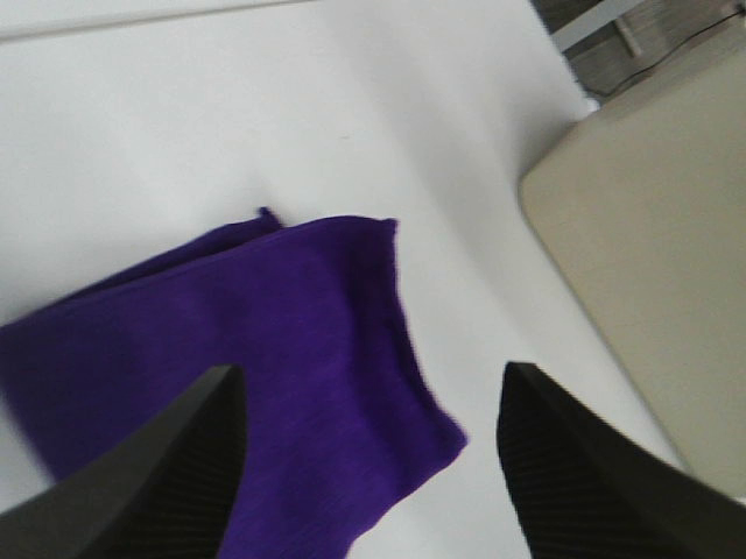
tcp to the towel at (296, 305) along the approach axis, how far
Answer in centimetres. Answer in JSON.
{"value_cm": 15}

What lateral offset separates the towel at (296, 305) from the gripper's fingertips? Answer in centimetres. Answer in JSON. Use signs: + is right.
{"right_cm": -3}

